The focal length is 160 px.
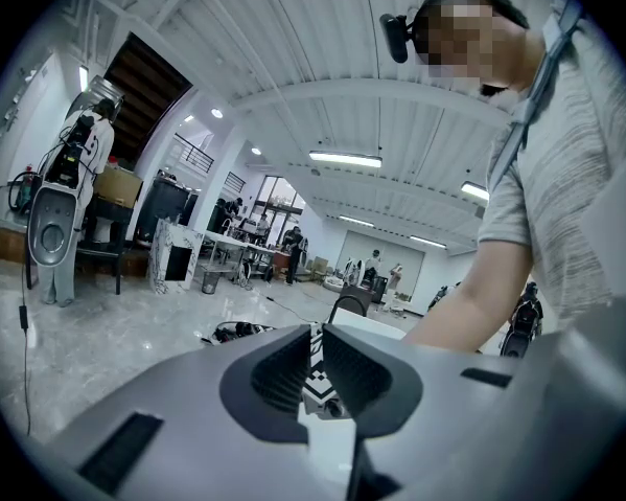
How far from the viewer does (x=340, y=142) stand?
238.2cm

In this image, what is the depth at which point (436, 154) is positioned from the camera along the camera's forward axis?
1.738m

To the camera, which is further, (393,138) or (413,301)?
(413,301)

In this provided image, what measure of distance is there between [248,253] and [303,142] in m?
2.648

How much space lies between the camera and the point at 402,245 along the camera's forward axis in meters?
4.555

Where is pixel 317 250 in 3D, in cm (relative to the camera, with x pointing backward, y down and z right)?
(-515.0, 0.0, 13.6)

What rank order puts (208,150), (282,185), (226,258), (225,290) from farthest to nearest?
(208,150)
(282,185)
(226,258)
(225,290)

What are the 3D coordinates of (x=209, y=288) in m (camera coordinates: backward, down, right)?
(-2.116, 0.562, -1.557)

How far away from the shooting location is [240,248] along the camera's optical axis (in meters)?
2.933

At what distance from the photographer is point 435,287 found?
4.283 metres

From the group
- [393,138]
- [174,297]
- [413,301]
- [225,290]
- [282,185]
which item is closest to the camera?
[174,297]

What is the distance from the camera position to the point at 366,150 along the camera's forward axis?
2.333 meters

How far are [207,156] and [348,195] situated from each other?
24.229 feet

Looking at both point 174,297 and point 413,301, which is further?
point 413,301

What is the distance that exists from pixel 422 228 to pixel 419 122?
3410mm

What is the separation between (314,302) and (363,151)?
3173 millimetres

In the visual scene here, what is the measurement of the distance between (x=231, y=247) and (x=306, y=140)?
242.5 centimetres

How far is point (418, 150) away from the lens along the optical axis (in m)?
1.842

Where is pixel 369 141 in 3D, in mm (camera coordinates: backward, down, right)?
(-2120, -1720, 876)

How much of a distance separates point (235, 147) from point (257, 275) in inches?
115.32

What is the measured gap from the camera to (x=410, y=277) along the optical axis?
4.500 m

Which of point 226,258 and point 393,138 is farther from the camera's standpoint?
point 226,258

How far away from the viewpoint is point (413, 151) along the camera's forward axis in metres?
1.912
